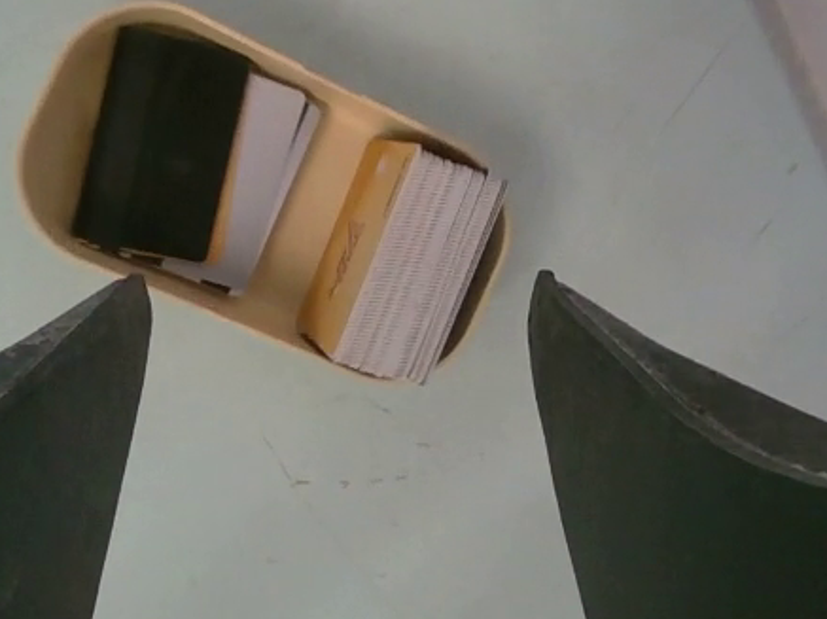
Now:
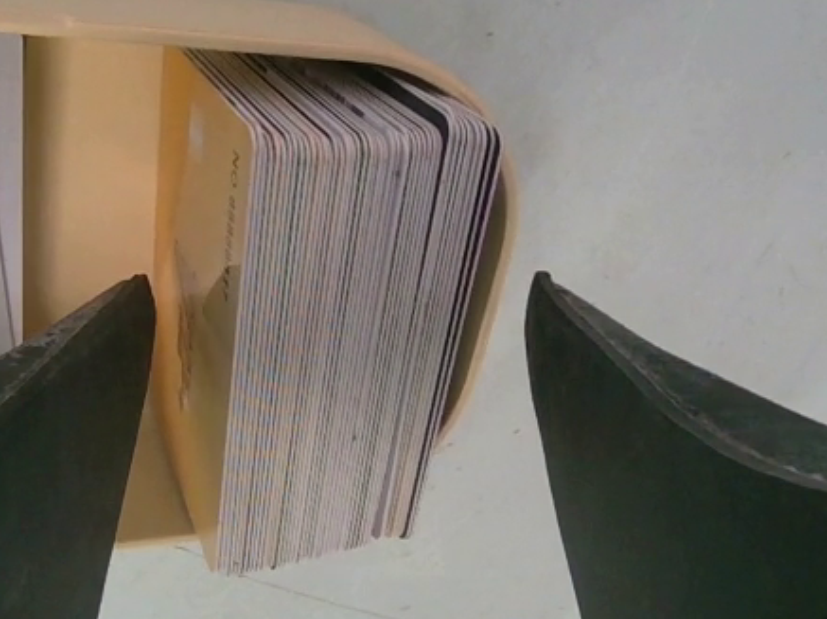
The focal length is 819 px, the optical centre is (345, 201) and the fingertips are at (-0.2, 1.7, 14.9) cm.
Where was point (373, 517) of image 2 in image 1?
[410, 366]
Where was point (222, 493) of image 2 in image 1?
[347, 324]
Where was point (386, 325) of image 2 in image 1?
[437, 273]
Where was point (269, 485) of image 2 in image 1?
[366, 335]
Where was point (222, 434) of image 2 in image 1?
[351, 308]
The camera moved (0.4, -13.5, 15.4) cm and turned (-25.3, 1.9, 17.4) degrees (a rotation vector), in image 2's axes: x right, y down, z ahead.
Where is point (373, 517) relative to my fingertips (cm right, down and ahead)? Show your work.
Match in image 1: (410, 366)
Lens distortion: small
Without the rotation = (410, 366) rotated by (25.3, -1.9, -17.4) degrees = (374, -20)
Parallax in y = -20 - 517 = -537 px
Pixels from centre = -20 - 201 = -221 px
Depth = (focal length * move down - pixels from centre * move ahead) / parallax = (819 * (-13.5) - (-221) * 15.4) / (-537) = (-11056.5 - (-3403.4)) / (-537) = -7653.1 / (-537) = 14.3 cm
Right of the camera = (x - centre x) * depth / focal length = (373 - 345) * 14.3 / 819 = 0.5 cm
Down from the camera = (y - centre y) * depth / focal length = (517 - 201) * 14.3 / 819 = 5.5 cm
Offset = (right, down, depth) - fingertips = (0.5, 5.5, 14.3) - (-0.2, 1.7, 14.9) = (0.7, 3.8, -0.6) cm
Between the fingers? no
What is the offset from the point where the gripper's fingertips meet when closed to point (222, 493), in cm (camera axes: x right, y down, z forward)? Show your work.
Match in image 1: (347, 324)
Lens distortion: small
Without the rotation = (347, 324) rotated by (25.3, -1.9, -17.4) degrees = (301, -42)
Parallax in y = -42 - 493 = -535 px
Pixels from centre = -42 - 201 = -243 px
Depth = (focal length * move down - pixels from centre * move ahead) / parallax = (819 * (-13.5) - (-243) * 15.4) / (-535) = (-11056.5 - (-3742.2)) / (-535) = -7314.3 / (-535) = 13.7 cm
Right of the camera = (x - centre x) * depth / focal length = (222 - 345) * 13.7 / 819 = -2.1 cm
Down from the camera = (y - centre y) * depth / focal length = (493 - 201) * 13.7 / 819 = 4.9 cm
Offset = (right, down, depth) - fingertips = (-2.1, 4.9, 13.7) - (-0.2, 1.7, 14.9) = (-1.9, 3.2, -1.2) cm
Between the fingers? maybe
